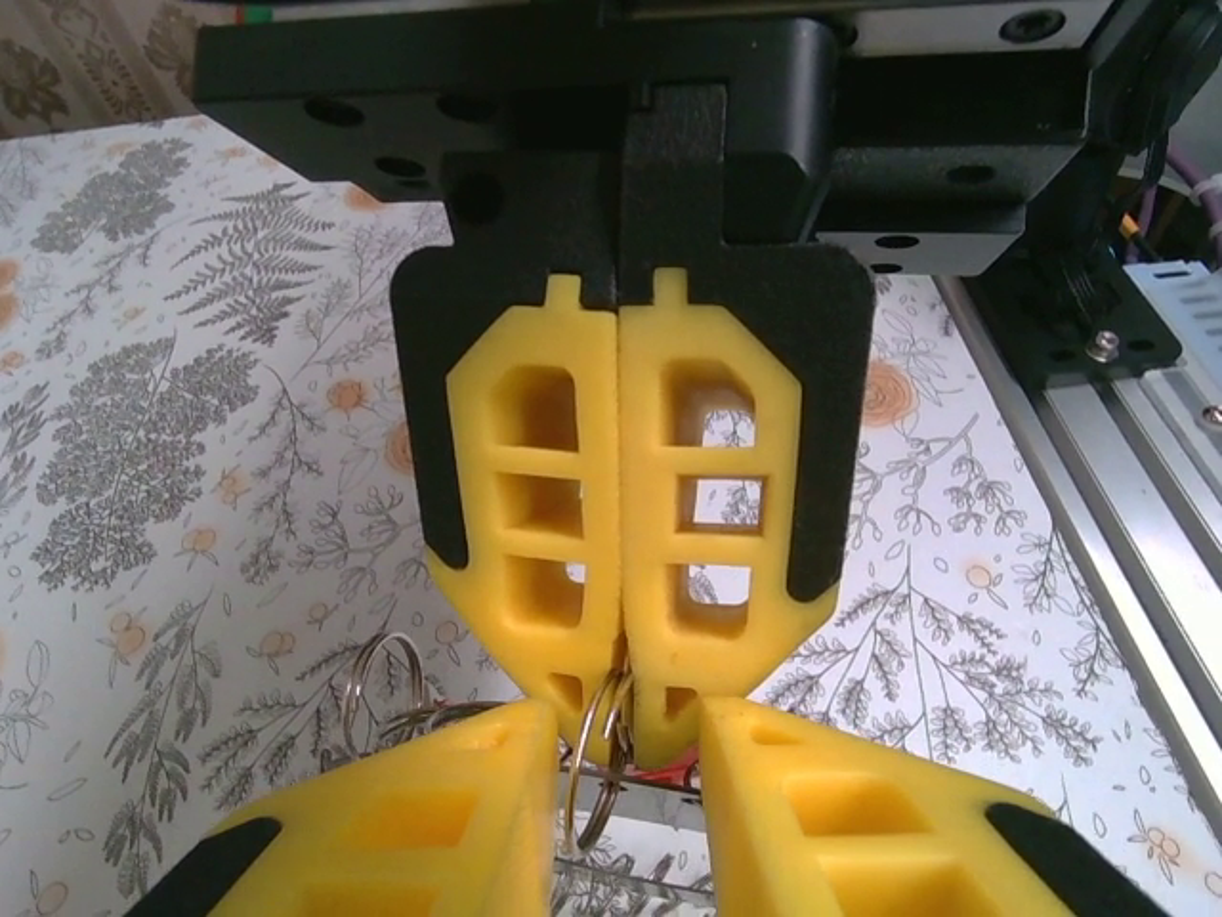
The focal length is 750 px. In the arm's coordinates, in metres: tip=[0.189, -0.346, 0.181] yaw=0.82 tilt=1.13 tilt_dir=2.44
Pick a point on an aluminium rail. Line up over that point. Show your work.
Aluminium rail: at (1127, 554)
Spot straight below the gripper: (633, 735)
Gap right in the image ~ 0.172 m
Gap up in the image ~ 0.112 m
Image right, in the arm's axes = (cos(yaw), sin(yaw)) = (cos(0.82), sin(0.82)) = (0.682, 0.731)
Image up, in the arm's axes = (-sin(yaw), cos(yaw)) = (-0.731, 0.682)
Move = gap right * image right + gap up * image up = 0.172 * (0.682, 0.731) + 0.112 * (-0.731, 0.682) = (0.035, 0.202) m
New position = tip + move = (0.189, -0.346) + (0.035, 0.202) = (0.224, -0.144) m
Length of the move = sqrt(0.035**2 + 0.202**2) = 0.205 m
Already lined up (within 0.02 m)? 0.205 >= 0.02, so no
